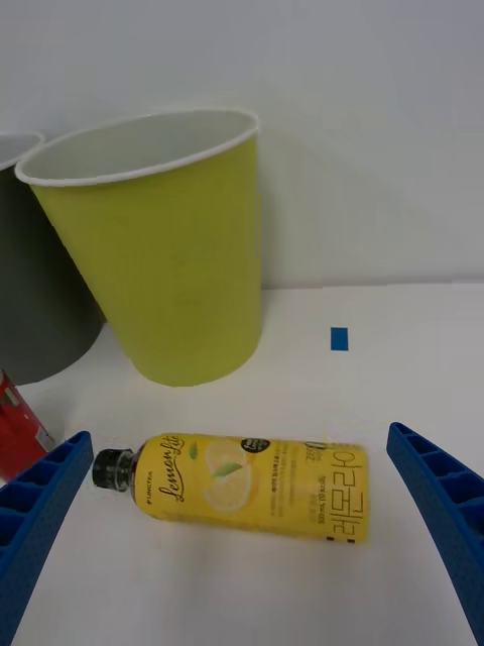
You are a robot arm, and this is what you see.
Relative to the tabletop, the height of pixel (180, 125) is 215 millimeters.
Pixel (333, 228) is 81 millimeters above the tabletop.
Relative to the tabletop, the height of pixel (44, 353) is 33 millimeters.
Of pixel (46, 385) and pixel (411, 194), pixel (46, 385) is lower.
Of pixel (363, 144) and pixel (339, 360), pixel (339, 360) is lower.
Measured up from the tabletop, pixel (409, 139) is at 177 millimeters.
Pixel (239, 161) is 213 millimeters above the tabletop.
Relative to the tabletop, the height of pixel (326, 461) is 64 millimeters.
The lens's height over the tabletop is 304 millimeters.
